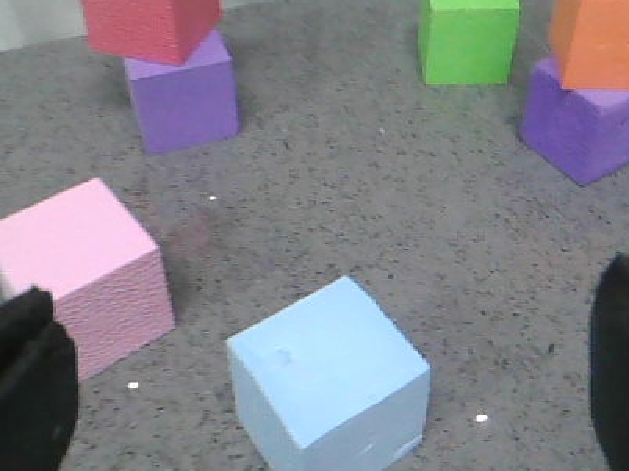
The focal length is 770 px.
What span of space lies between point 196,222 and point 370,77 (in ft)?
0.59

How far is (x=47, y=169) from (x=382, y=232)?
212 mm

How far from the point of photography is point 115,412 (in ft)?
1.20

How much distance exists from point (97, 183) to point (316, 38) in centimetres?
26.0

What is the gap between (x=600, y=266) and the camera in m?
0.41

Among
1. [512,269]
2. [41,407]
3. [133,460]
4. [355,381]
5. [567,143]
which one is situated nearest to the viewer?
[41,407]

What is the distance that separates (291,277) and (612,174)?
21.2cm

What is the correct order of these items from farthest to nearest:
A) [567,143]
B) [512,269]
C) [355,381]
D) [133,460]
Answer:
[567,143], [512,269], [133,460], [355,381]

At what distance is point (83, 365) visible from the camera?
14.54 inches

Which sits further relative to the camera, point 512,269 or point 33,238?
point 512,269

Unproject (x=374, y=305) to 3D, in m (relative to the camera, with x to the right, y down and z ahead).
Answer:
(0.026, 0.030, 0.328)

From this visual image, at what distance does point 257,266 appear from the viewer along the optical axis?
42.3cm

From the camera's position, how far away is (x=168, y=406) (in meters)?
0.37

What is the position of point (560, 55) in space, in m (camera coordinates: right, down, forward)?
(0.142, -0.104, 0.432)

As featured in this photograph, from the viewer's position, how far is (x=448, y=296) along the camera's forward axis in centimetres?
40.4

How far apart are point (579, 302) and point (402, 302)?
92 mm

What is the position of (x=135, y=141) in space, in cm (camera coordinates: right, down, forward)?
(-11.6, -6.1, 50.1)

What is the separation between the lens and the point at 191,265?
425mm

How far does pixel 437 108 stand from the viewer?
517 millimetres

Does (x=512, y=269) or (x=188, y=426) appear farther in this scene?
(x=512, y=269)

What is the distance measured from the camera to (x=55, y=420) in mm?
95

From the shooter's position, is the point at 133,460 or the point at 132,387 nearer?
the point at 133,460

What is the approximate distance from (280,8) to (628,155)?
301 millimetres
